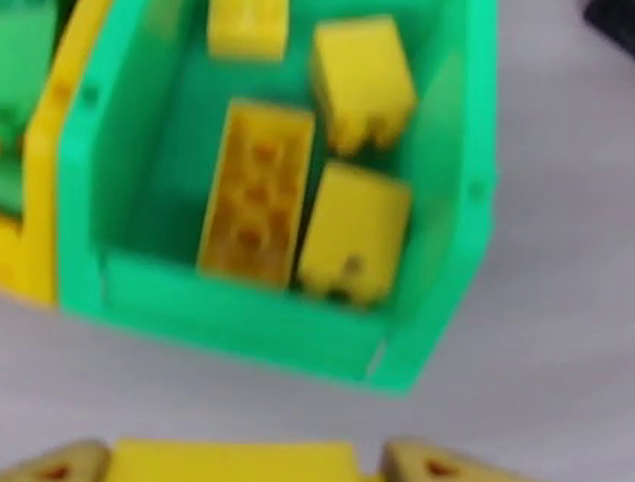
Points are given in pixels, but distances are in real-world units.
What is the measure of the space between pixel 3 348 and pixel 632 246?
0.271 metres

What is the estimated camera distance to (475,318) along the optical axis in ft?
0.798

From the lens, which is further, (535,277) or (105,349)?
(535,277)

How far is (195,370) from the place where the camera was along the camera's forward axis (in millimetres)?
227

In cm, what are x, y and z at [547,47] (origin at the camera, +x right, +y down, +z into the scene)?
(11.4, -9.0, 27.7)

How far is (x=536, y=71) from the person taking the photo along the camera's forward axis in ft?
0.897

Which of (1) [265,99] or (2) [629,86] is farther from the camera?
(2) [629,86]

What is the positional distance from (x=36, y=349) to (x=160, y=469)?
0.552 feet

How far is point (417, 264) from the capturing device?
7.77 inches

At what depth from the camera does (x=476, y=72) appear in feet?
0.593

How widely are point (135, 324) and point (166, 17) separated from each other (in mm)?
105

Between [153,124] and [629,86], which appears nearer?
[153,124]

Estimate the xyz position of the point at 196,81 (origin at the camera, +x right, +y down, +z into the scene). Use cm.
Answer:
(-4.9, -6.5, 24.9)

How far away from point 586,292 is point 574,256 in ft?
0.054

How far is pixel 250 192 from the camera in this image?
223mm

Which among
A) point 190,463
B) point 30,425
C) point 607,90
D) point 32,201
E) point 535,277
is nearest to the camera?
point 190,463

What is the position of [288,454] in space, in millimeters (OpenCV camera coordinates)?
(-3, 30, 83)

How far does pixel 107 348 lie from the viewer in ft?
0.740

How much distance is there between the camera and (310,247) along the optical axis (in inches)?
8.13

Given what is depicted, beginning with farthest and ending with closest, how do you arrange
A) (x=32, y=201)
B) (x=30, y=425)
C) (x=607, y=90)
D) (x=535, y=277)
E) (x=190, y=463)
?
(x=607, y=90), (x=535, y=277), (x=30, y=425), (x=32, y=201), (x=190, y=463)

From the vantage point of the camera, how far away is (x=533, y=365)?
24.1 centimetres

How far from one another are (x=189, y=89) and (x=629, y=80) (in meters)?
0.216

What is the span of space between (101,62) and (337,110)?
0.288 feet
